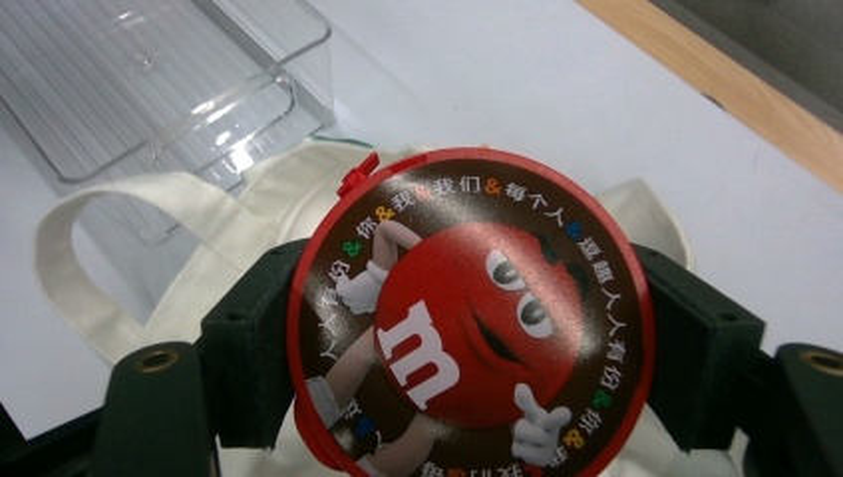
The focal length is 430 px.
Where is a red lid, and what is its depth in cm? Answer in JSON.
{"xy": [472, 348], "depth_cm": 7.0}
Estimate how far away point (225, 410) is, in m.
0.07
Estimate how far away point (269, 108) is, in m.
0.30
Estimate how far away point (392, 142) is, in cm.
30.7
